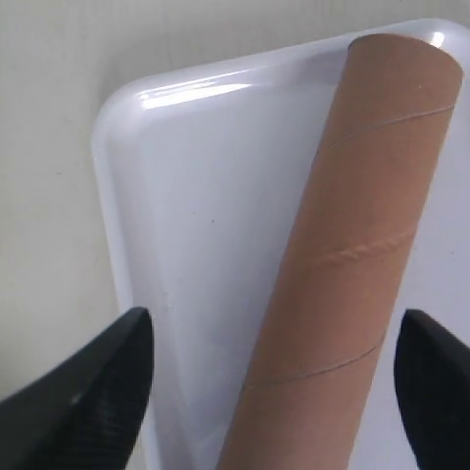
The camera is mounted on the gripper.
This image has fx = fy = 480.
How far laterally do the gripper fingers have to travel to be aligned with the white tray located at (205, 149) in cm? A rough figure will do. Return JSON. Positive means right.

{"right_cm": -4}

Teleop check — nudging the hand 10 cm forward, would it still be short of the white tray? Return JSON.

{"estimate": true}

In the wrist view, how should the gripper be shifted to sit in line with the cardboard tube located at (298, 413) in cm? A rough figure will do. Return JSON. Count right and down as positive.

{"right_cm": 1, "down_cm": 6}

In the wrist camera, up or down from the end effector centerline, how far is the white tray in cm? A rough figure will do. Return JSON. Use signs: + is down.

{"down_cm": -2}

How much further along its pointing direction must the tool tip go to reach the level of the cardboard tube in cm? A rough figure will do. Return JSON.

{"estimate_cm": 4}

